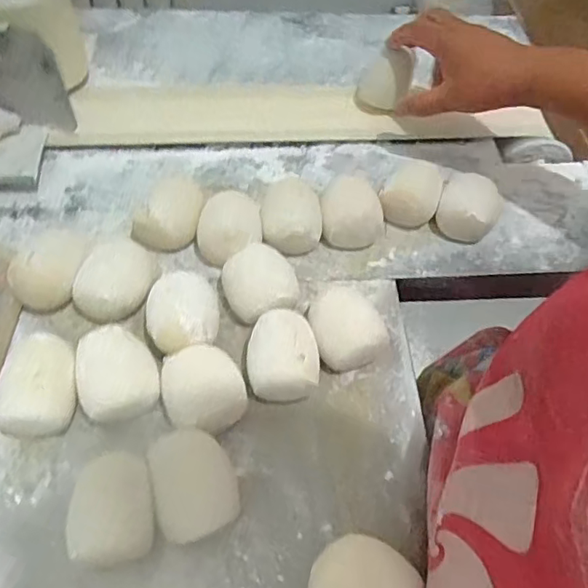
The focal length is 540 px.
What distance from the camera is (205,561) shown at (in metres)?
0.346

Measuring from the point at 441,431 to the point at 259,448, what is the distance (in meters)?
0.128

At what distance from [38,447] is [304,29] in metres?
0.535

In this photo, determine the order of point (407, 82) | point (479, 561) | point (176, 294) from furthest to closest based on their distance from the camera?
point (407, 82), point (176, 294), point (479, 561)

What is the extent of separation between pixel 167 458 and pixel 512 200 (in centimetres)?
39.3

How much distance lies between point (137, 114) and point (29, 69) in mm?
104

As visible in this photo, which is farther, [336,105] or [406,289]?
[336,105]

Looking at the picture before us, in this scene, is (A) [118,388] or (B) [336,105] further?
(B) [336,105]

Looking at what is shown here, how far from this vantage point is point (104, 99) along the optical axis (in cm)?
57.4

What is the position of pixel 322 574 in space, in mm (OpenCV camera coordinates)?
(17, 167, 329)

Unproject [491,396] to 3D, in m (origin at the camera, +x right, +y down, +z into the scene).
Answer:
(0.116, 0.060, 0.318)

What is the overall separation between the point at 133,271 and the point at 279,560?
0.750ft

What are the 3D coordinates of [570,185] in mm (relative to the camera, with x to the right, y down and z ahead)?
(277, -109, 536)

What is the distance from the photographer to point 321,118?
568 mm

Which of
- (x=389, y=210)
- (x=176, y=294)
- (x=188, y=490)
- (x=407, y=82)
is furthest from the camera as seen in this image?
(x=407, y=82)

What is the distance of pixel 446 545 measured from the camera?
0.945 feet

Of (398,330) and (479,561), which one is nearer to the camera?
(479,561)

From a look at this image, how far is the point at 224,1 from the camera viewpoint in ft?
4.023

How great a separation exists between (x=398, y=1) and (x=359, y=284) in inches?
48.87

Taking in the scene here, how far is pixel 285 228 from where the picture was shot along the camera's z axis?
446 mm

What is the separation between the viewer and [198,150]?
1.750 feet

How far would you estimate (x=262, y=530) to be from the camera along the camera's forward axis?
0.359 meters

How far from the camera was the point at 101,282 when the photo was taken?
1.335 feet
